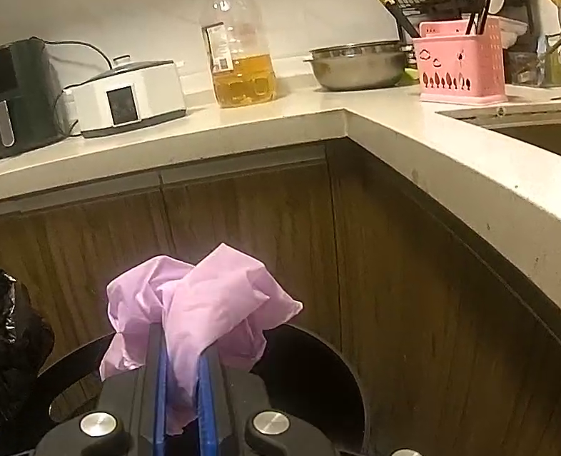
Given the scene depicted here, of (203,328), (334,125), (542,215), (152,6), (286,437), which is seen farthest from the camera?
(152,6)

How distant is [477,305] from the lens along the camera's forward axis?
14.97 inches

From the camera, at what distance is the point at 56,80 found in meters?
1.115

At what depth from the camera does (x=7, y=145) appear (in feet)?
3.019

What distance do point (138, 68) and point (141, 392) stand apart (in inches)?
37.60

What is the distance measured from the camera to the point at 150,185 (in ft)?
2.444

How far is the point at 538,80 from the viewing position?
822 millimetres

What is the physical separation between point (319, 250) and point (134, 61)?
2.578ft

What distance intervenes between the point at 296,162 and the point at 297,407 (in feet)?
1.691

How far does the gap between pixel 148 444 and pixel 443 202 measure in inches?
13.57

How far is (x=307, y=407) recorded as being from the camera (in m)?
0.294

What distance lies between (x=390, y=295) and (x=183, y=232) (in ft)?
1.239

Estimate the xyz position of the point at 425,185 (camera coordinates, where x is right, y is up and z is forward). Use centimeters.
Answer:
(14.1, 4.0, 40.7)

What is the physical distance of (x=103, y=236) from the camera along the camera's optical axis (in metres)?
0.766

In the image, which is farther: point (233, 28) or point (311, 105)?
point (233, 28)

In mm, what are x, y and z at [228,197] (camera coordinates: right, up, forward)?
(-91, 54, 766)

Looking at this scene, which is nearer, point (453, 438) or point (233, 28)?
point (453, 438)

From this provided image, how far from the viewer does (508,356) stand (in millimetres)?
320

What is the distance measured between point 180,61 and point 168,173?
1.911 ft

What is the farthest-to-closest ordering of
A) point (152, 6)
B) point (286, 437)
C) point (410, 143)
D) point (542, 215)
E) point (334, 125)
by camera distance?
point (152, 6)
point (334, 125)
point (410, 143)
point (542, 215)
point (286, 437)

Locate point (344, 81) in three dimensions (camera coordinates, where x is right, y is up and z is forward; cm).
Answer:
(16.6, 35.2, 103.1)

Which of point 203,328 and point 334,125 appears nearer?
point 203,328

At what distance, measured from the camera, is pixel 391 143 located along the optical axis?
1.620 feet
